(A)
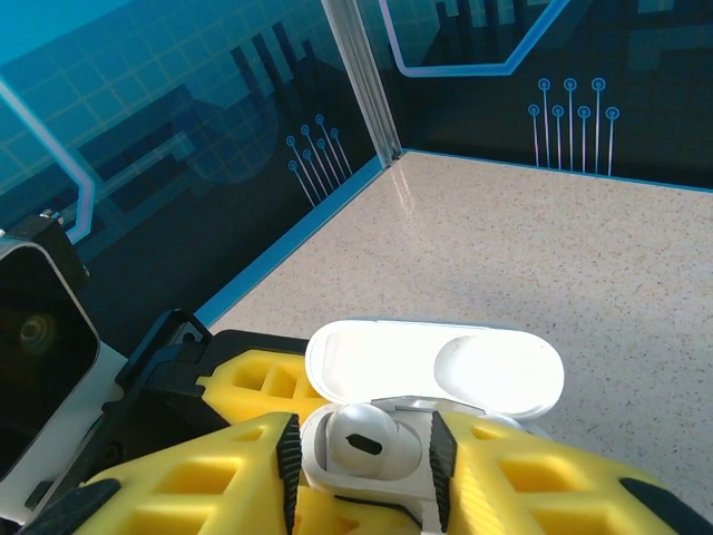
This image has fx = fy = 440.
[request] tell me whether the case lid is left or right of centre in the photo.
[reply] right
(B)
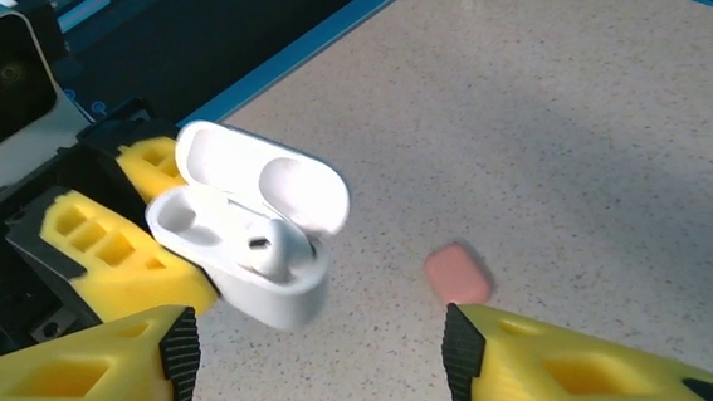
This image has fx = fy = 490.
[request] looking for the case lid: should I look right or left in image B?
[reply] left
